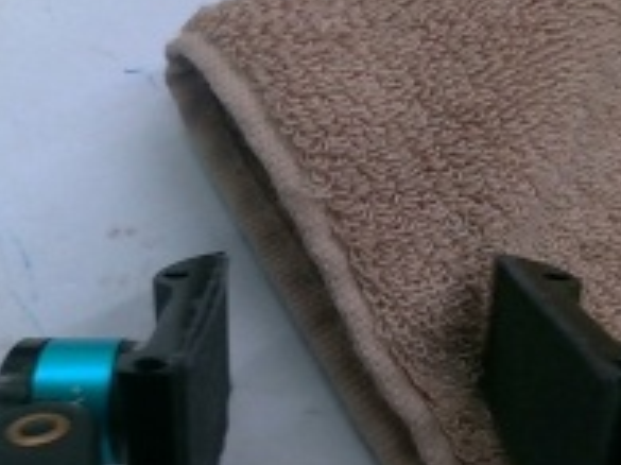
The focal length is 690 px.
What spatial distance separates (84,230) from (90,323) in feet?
0.06

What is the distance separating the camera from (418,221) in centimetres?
9.8

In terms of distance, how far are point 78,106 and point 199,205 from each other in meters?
0.03

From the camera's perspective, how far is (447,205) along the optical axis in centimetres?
10.0

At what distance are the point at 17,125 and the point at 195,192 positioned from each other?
3.5cm

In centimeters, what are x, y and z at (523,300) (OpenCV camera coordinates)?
(2.6, 0.8, 8.5)

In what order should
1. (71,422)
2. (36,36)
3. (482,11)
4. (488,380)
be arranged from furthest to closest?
1. (36,36)
2. (482,11)
3. (488,380)
4. (71,422)

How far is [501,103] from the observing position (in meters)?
0.11

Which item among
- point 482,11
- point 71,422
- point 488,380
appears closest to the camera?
point 71,422

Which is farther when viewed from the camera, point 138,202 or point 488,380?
point 138,202

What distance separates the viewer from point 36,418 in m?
0.07

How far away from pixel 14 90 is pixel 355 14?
0.215ft

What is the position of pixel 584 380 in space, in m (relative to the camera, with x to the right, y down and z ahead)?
(0.029, 0.016, 0.072)

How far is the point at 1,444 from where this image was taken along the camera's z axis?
0.206ft

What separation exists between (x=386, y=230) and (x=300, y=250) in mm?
13

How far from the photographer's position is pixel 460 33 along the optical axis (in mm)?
112

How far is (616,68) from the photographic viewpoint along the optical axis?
123 millimetres

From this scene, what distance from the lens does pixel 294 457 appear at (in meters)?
0.10

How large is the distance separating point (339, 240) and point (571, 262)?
0.04 meters

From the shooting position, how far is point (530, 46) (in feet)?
0.38

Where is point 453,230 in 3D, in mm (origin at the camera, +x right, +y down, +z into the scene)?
(20, 0, 99)

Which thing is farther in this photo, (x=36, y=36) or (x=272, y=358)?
(x=36, y=36)

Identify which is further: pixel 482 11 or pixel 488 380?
pixel 482 11
